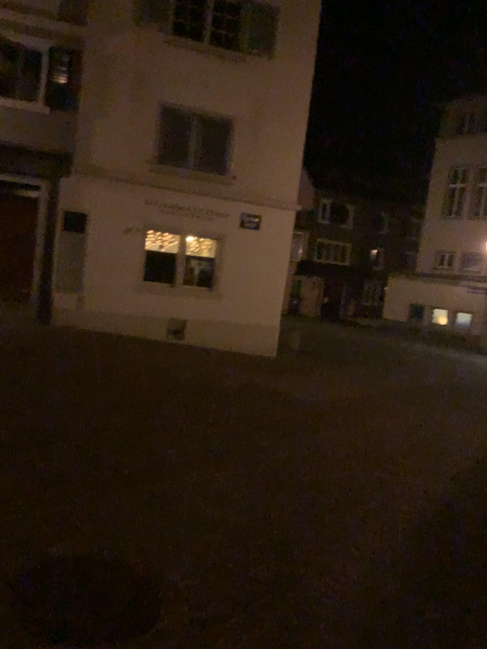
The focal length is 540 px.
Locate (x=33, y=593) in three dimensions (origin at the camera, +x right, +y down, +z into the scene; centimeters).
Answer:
(-100, 132, 259)

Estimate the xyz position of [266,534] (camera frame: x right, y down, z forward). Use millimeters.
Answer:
(161, 1479, 3686)

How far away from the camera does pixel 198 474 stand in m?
4.50

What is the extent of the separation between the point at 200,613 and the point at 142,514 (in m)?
1.02

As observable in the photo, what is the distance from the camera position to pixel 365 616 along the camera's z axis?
9.80 ft

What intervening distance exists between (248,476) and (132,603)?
6.89ft

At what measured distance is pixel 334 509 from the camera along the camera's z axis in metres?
4.36

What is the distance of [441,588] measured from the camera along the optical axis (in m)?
3.41

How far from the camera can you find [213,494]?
13.7 feet

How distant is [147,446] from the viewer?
16.0 feet

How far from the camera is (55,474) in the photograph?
3.95m

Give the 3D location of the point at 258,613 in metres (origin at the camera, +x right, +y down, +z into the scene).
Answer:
(0.08, 1.52, 2.79)

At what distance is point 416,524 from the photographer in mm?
4371

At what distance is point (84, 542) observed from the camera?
311 centimetres
